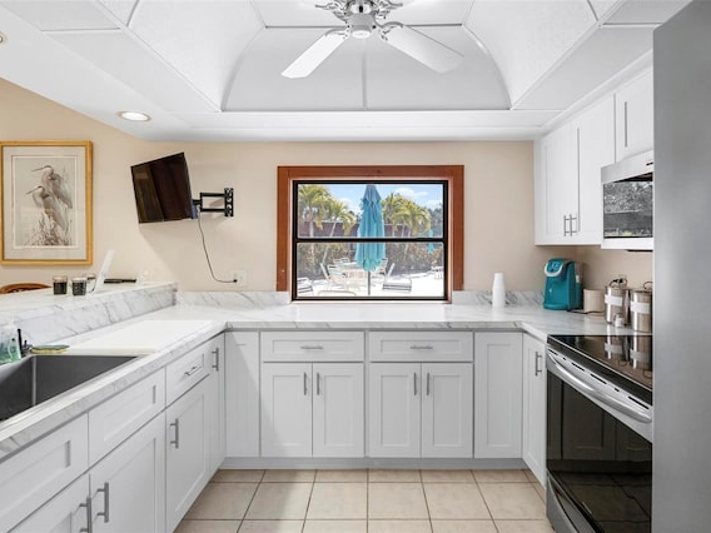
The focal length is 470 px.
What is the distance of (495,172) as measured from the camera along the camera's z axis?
11.0ft

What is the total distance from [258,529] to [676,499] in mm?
1770

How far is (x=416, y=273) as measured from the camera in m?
3.52

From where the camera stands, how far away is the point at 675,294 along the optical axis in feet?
3.45

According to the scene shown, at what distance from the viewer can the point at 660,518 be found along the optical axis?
1.14 m

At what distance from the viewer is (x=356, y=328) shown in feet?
8.84

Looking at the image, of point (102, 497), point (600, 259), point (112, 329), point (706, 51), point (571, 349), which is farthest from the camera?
point (600, 259)

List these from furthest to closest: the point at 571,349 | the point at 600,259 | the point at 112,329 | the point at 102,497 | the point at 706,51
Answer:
the point at 600,259 > the point at 112,329 > the point at 571,349 > the point at 102,497 > the point at 706,51

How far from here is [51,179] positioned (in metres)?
3.42

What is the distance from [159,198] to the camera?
3239 mm

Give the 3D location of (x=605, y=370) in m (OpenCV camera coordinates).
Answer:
(0.88, 0.37, 1.62)

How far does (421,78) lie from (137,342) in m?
2.03

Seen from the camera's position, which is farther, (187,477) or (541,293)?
(541,293)

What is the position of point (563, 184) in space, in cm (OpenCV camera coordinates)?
(128, -50, 283)

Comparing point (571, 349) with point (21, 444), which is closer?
point (21, 444)

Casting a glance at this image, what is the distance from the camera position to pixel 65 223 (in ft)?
11.3

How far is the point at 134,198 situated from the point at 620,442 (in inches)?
130

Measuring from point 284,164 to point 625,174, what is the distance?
86.6 inches

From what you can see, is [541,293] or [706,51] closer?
[706,51]

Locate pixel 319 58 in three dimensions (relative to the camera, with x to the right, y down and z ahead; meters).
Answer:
(-0.14, -0.84, 1.88)

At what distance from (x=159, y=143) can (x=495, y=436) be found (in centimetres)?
300

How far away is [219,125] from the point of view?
2.98 meters

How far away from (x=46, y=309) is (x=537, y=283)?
2.97 metres
